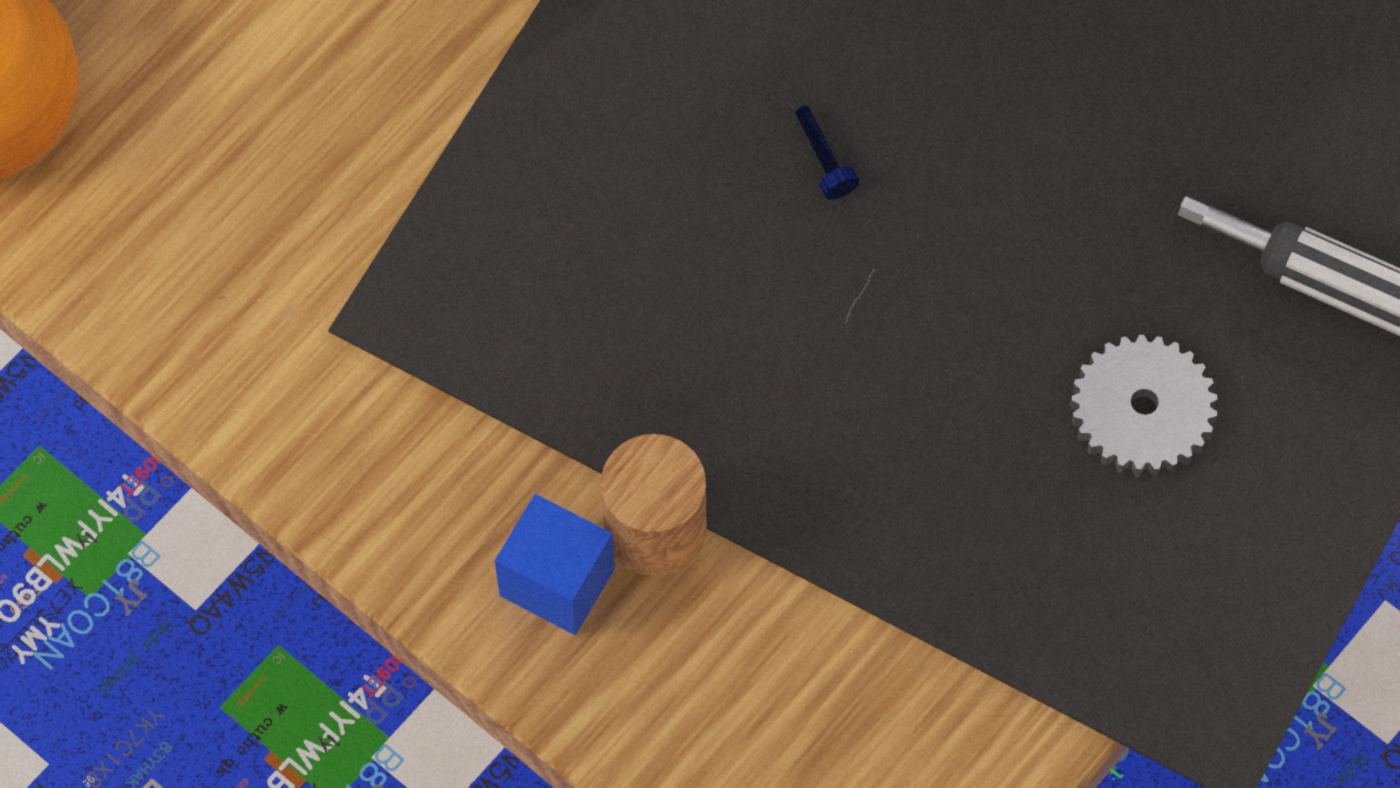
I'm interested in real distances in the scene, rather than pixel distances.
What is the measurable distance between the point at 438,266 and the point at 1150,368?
26.7 cm

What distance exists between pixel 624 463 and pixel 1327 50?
32.7cm

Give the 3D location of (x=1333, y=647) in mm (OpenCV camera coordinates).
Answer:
(321, 129, 2202)

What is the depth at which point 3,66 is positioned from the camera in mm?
1577

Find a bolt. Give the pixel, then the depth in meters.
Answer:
(835, 175), 1.618 meters

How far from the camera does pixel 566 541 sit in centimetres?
154.0

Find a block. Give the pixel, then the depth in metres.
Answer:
(555, 564), 1.537 metres

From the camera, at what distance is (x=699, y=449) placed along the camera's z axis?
1.591 m

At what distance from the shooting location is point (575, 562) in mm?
1537

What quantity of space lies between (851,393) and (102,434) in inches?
29.45

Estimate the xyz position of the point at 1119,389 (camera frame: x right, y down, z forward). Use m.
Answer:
(0.154, -0.002, 1.591)

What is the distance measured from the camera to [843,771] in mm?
1546

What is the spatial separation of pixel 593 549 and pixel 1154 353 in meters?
0.224

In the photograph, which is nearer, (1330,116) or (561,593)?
(561,593)

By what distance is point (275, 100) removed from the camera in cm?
164.9

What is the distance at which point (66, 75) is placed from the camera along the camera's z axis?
160.0 centimetres

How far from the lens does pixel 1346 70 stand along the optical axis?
164.9 cm
